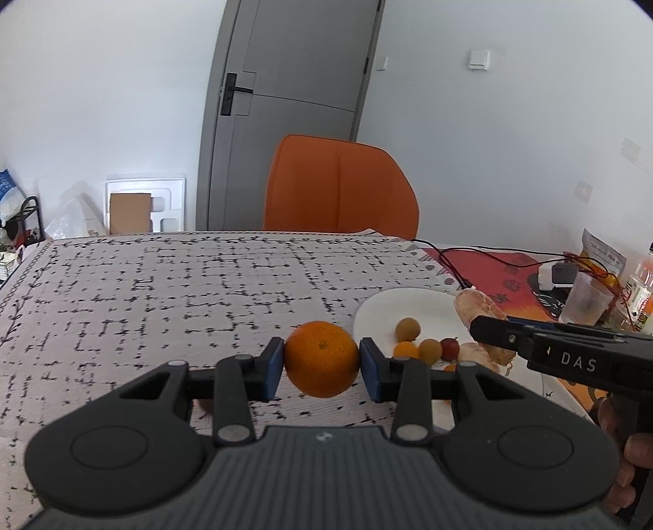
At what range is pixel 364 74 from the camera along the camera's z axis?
1.523 metres

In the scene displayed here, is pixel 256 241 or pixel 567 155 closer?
pixel 256 241

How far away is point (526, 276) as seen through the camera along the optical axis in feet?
2.003

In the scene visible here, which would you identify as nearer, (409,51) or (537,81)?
(537,81)

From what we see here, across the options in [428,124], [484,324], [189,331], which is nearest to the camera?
[484,324]

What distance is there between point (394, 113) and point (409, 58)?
1.035 ft

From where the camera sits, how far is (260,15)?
45.03 inches

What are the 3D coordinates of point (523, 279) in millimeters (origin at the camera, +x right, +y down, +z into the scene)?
(457, 15, 588)

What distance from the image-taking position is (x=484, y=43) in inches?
31.26

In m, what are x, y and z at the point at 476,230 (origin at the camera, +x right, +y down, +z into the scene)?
(0.557, -0.153, 1.001)

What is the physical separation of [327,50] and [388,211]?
3.936 ft

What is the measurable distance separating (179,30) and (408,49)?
1.181 m

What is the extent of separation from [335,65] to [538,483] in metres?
1.866

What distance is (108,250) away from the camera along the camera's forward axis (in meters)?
0.359

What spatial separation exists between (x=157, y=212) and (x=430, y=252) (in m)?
1.473

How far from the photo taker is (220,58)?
120.5cm

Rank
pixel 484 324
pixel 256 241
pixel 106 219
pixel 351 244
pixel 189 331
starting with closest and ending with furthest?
1. pixel 484 324
2. pixel 189 331
3. pixel 256 241
4. pixel 351 244
5. pixel 106 219

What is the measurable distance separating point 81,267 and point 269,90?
145.9 centimetres

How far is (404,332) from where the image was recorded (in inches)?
11.77

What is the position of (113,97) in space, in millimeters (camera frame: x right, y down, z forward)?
(-1086, -906, 1087)

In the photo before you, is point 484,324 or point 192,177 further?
point 192,177

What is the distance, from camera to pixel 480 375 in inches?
3.31

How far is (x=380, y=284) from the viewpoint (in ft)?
1.373
